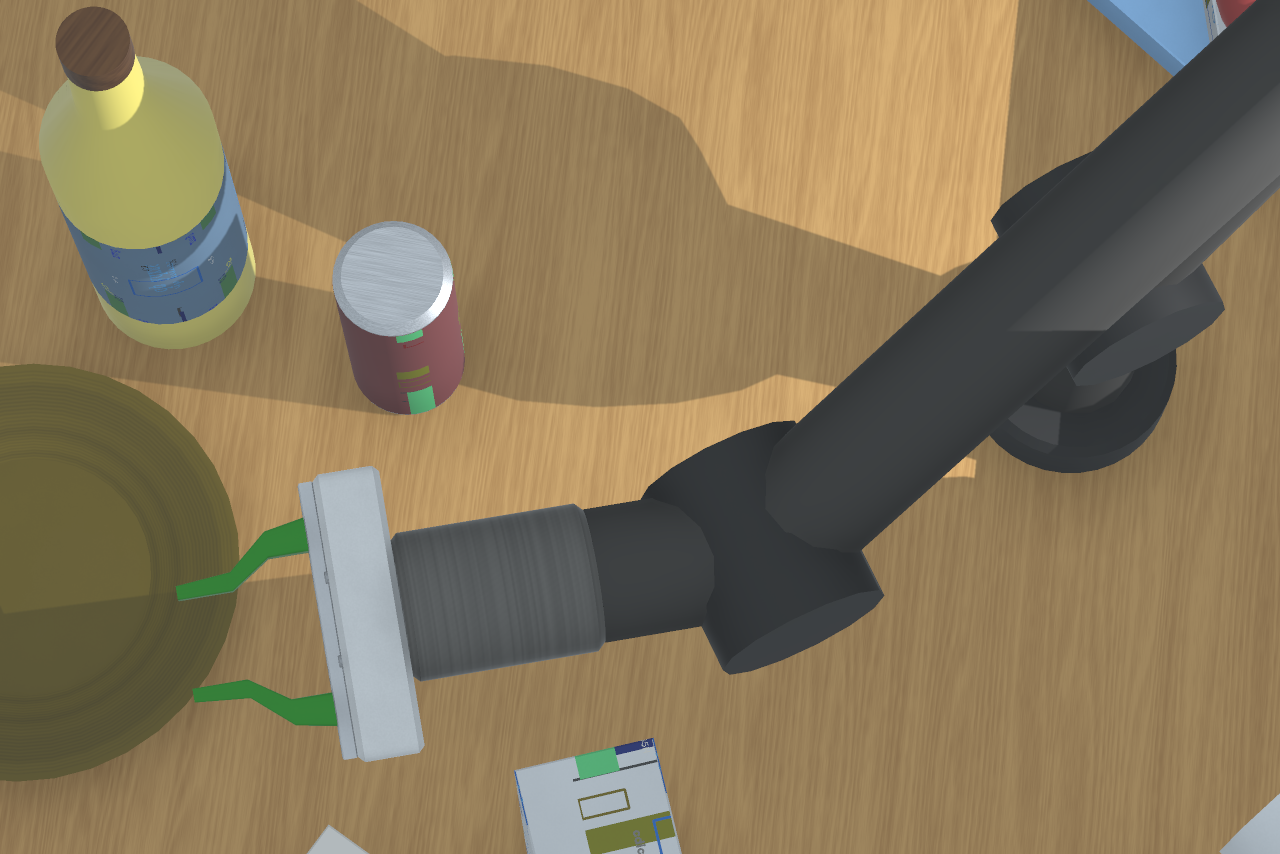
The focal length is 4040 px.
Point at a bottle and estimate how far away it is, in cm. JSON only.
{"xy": [144, 188], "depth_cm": 170.9}
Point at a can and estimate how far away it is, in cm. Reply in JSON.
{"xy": [400, 316], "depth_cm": 176.6}
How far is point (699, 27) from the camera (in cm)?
194.6
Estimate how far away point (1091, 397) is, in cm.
183.3
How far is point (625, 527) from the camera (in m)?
1.62
